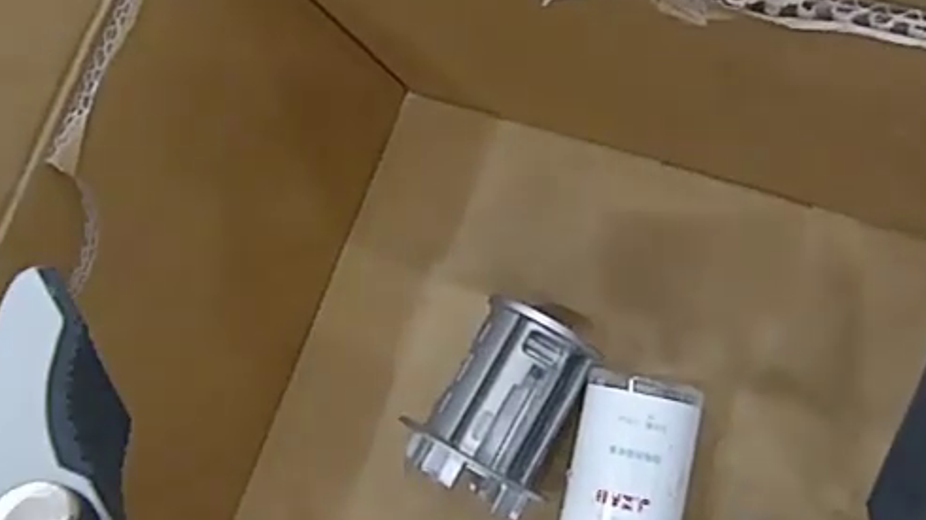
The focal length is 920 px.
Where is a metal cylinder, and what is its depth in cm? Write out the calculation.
Location: (516, 386)
Endpoints: (458, 482), (546, 315)
Span in the image = √((546 − 458)² + (482 − 315)²) = 189 px
Physical span ≈ 6.2 cm
Depth = focal length × physical span ÷ span in the image = 920 × 6.2 ÷ 189 = 30.2 cm
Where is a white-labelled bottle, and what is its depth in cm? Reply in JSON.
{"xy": [626, 498], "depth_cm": 27.4}
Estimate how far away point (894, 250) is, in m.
0.32
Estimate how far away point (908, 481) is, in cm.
9.3
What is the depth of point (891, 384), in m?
0.31
